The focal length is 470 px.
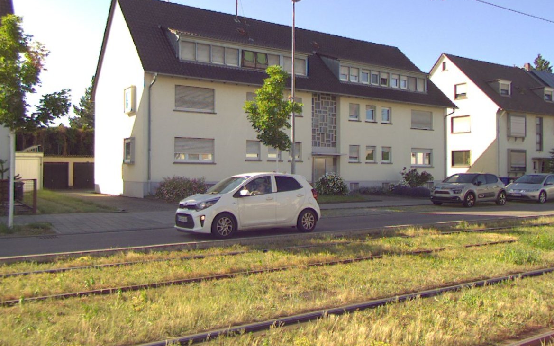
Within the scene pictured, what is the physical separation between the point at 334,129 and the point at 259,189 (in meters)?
20.2

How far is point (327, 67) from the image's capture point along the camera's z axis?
31.3 m

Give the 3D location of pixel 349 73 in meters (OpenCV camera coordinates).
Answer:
(4.71, -6.40, 31.75)

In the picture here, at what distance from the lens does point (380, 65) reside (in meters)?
33.0

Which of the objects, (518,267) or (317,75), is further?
(317,75)

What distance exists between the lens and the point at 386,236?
394 inches

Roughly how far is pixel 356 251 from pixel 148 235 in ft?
16.2

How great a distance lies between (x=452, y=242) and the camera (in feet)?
31.6

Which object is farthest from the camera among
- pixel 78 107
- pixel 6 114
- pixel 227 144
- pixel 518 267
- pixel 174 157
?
pixel 78 107

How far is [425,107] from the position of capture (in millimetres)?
35718

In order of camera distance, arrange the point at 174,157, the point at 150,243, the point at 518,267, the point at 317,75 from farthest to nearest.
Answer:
1. the point at 317,75
2. the point at 174,157
3. the point at 150,243
4. the point at 518,267

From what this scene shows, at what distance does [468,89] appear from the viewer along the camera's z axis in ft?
138

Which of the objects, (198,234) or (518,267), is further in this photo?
(198,234)

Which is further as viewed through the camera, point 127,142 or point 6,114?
point 127,142

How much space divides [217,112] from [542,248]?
18379mm

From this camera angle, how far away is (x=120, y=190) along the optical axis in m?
25.6

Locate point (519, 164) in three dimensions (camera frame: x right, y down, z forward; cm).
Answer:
(2050, -75, 4248)

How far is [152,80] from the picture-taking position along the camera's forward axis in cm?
2303

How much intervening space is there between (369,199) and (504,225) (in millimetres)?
10111

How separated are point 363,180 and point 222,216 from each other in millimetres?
22481

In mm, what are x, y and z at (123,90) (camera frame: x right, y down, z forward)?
(-8380, -4336, 24538)

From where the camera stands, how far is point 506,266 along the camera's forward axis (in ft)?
24.7

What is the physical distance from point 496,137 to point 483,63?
31.2ft
